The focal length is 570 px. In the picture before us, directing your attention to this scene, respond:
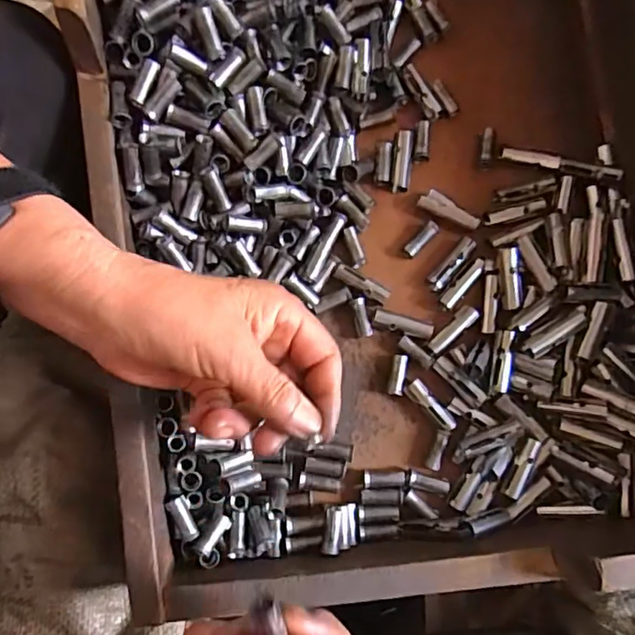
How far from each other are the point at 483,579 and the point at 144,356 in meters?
0.206

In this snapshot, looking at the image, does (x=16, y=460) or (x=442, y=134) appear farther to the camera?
(x=442, y=134)

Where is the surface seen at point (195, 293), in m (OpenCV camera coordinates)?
(-0.055, -0.010, 0.252)

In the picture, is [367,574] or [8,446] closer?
[367,574]

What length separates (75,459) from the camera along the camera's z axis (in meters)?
0.337

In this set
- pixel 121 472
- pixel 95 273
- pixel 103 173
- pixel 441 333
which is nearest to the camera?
pixel 95 273

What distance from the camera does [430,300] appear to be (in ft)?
1.202

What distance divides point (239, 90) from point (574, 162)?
0.212m

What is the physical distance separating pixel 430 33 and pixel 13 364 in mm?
338

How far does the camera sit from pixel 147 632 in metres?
0.315

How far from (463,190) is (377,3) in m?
0.130

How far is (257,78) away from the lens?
338 millimetres

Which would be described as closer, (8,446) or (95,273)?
(95,273)

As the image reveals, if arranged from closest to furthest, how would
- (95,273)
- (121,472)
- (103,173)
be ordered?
(95,273) < (121,472) < (103,173)

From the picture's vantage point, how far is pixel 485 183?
37.9cm

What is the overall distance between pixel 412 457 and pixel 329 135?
204 mm

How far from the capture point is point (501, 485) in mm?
336

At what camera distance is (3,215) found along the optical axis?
0.250 metres

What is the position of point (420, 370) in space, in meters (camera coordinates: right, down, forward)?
(0.063, 0.034, 0.355)

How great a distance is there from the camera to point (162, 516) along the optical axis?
0.307m

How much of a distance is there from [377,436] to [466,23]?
281 millimetres

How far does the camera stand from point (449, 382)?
0.350 meters

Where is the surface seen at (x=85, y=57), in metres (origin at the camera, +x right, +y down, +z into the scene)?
(-0.128, -0.141, 0.319)
